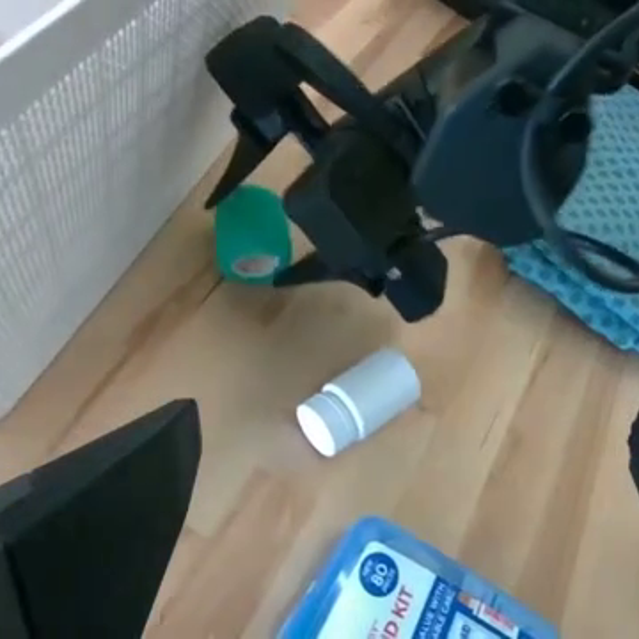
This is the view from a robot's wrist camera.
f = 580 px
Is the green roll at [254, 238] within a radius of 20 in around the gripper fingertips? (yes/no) Yes
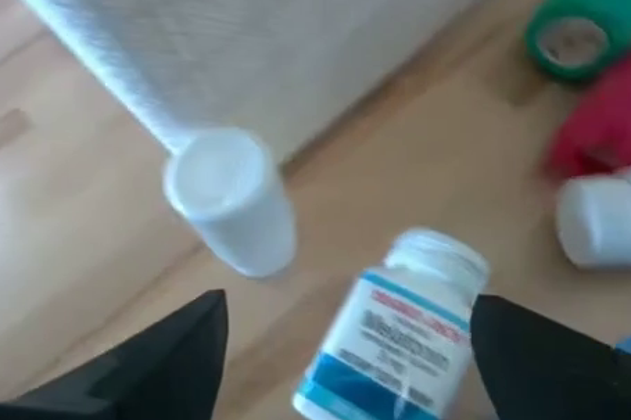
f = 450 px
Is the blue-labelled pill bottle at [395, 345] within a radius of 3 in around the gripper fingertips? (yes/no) Yes
